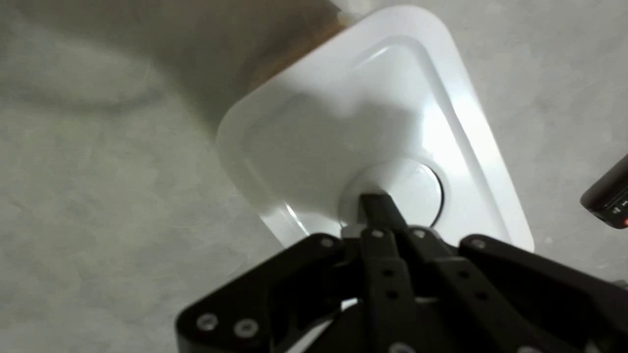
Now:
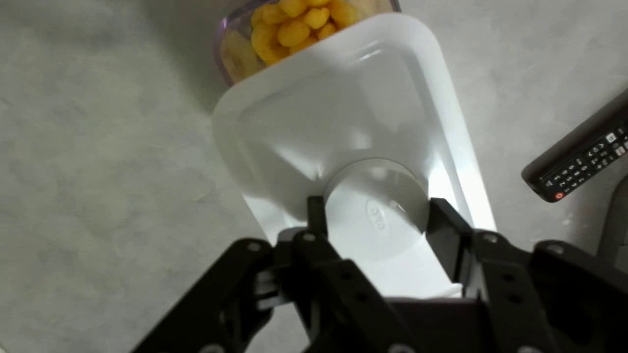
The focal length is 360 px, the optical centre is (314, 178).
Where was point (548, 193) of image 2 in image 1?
[616, 219]
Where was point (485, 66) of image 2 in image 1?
[529, 95]
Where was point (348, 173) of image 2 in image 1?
moved
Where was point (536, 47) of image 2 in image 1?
[585, 66]
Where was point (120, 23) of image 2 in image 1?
[127, 109]
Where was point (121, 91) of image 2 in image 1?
[136, 177]
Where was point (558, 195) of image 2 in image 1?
[627, 221]
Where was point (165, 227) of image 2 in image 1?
hidden
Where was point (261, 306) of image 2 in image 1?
on the gripper
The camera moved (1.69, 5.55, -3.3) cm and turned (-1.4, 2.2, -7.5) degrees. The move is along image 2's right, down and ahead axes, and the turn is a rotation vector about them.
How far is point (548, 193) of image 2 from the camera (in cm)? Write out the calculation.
Same point in image 1: (616, 219)
Lens distortion: small
Corrected for the turn = (616, 219) rotated by (1.4, -2.2, 7.5) degrees = (585, 246)
Parallax in y = 246 - 193 = 53 px
Pixels from centre = 246 - 178 = 68 px
Depth = (focal length * move down - pixels from centre * move ahead) / parallax = (360 * 5.55 - 68 * (-3.3)) / 53 = (1998 - (-224.4)) / 53 = 2222.4 / 53 = 41.9 cm
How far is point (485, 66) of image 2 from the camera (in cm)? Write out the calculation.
Same point in image 1: (529, 95)
Lens distortion: small
Corrected for the turn = (529, 95) rotated by (1.4, -2.2, 7.5) degrees = (521, 115)
Parallax in y = 115 - 66 = 49 px
Pixels from centre = 115 - 178 = -63 px
Depth = (focal length * move down - pixels from centre * move ahead) / parallax = (360 * 5.55 - (-63) * (-3.3)) / 49 = (1998 - 207.9) / 49 = 1790.1 / 49 = 36.5 cm
